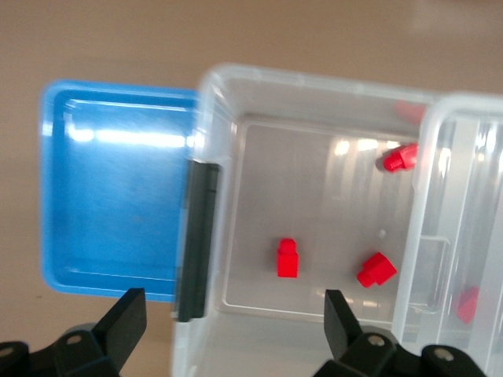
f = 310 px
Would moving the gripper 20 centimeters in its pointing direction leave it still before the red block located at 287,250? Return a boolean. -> True
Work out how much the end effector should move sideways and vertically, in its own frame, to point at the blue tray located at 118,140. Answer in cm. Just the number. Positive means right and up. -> (-20.5, 11.5)
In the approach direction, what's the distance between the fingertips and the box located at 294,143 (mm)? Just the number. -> 330
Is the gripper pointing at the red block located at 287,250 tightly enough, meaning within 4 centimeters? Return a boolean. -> False
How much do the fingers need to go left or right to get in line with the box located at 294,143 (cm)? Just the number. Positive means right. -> 7.4
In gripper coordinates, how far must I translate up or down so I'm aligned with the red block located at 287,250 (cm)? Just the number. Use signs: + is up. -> -5.7
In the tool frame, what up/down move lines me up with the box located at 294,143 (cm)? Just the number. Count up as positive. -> 11.1
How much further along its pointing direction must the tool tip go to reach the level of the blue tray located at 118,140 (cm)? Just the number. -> 32.7
